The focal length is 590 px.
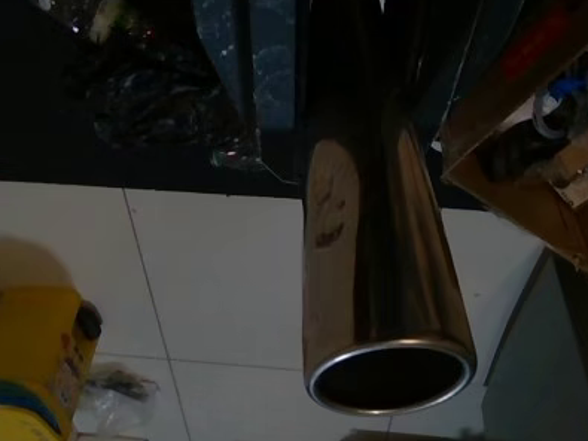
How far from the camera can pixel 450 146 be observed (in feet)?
2.130

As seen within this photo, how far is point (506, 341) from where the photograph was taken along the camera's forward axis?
1020mm

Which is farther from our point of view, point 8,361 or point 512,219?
point 8,361

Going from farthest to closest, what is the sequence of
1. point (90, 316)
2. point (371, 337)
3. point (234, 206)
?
1. point (90, 316)
2. point (234, 206)
3. point (371, 337)

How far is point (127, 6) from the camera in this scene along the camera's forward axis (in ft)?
2.169

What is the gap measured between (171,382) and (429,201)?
4.168 ft

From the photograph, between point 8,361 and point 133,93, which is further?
point 8,361

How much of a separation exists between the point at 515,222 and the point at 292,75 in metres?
0.657

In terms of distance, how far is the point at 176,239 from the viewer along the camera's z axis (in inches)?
37.72

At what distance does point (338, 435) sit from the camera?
1352mm

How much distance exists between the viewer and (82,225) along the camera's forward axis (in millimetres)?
960

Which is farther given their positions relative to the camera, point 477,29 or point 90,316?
point 90,316

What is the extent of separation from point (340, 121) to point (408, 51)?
0.014 meters

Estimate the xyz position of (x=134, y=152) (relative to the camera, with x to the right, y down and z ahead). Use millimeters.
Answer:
(-225, -95, 831)

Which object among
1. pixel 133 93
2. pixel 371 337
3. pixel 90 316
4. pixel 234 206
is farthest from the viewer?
pixel 90 316

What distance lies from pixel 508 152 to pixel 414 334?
2.140ft

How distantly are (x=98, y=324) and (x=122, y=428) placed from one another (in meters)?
0.282

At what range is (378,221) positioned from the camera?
0.065m

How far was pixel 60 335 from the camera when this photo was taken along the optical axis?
1.013 meters

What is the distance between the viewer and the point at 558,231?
0.727m

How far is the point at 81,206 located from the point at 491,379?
2.600 feet

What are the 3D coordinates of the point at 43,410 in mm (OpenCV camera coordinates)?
(-405, 307, 934)

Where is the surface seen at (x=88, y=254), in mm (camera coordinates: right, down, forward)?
(-353, 58, 1004)
